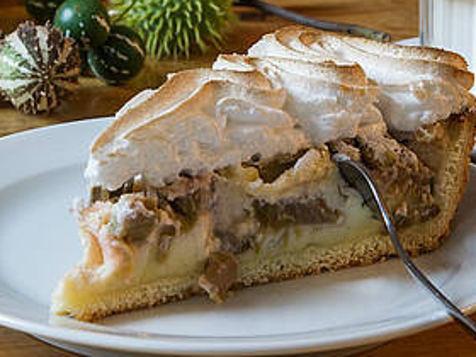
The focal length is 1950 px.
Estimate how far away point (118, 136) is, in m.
0.59
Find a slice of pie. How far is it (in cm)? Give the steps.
Position in the image: (271, 170)
Endpoints: (53, 296), (471, 96)
Span in pixels = √((471 − 53)² + (296 − 96)²) = 463 px
True span ≈ 14.5 cm
Distance from the camera = focal length × true span / span in pixels = 1950 × 14.5 / 463 = 61.1 cm
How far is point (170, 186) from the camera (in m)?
0.60
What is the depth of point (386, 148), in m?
0.62
